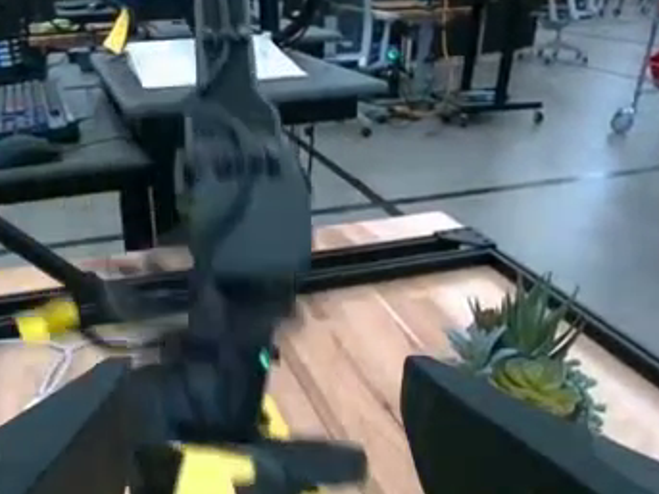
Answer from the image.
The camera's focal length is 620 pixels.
Kindly provide the distance between the point at column 54, row 441 and the point at column 458, row 166. [cm] Digits only.
411

Tell me the distance from the viewpoint to the point at column 458, row 166. [cm] Digits only.
406

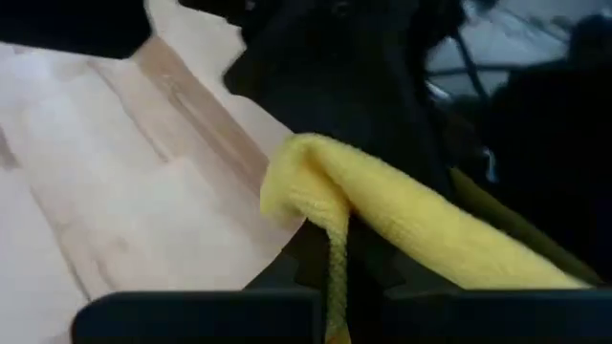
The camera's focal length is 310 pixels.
Kindly provide the distance between the point at column 69, row 202 and the point at column 133, row 186. [cm] Digits only.
4

Tell me the distance from the viewpoint to the point at column 145, row 285. [cm] Digits only.
18

